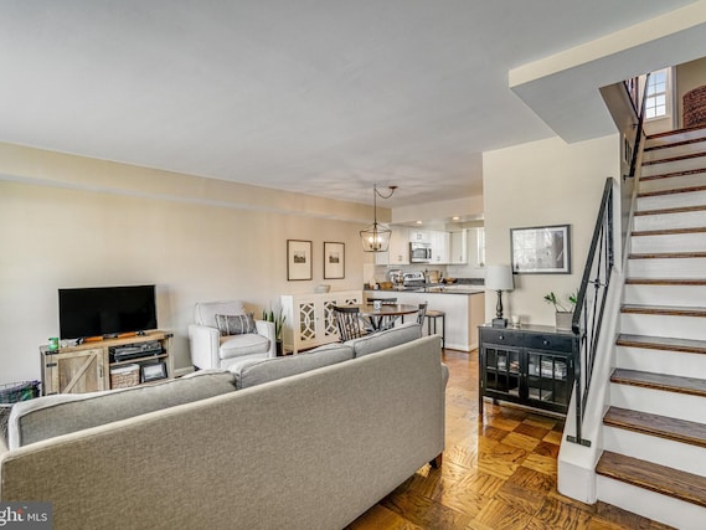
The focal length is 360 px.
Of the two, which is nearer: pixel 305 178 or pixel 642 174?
pixel 642 174

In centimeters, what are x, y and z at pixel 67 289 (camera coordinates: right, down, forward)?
(-286, 25, 369)

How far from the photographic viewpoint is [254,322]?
4.84 m

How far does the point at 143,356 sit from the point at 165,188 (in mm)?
1891

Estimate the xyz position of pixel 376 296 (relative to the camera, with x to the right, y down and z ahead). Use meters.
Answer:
(0.45, 0.59, 6.75)

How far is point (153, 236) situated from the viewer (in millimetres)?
4412

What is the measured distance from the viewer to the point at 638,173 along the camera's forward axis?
3.40 m

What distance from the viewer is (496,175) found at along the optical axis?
3.56m

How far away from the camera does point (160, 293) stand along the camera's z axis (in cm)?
444

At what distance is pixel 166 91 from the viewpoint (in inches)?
92.9

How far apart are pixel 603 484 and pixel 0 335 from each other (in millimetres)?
4963

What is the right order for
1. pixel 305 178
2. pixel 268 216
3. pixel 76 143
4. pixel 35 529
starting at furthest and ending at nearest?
pixel 268 216 > pixel 305 178 > pixel 76 143 > pixel 35 529

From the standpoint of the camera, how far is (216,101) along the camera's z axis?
2513 millimetres

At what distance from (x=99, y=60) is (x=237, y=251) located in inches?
132

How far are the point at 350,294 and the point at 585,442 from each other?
4.56m

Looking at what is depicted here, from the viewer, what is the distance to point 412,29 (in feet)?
5.65

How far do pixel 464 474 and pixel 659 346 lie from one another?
1462mm

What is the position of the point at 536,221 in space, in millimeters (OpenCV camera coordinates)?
(1712, -403, 3285)

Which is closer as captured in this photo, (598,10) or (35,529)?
(35,529)

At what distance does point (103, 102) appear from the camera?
2501 mm

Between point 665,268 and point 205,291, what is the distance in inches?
192

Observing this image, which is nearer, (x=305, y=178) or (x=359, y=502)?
(x=359, y=502)

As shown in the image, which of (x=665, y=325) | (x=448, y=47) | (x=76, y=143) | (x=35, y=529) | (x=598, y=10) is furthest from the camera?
(x=76, y=143)
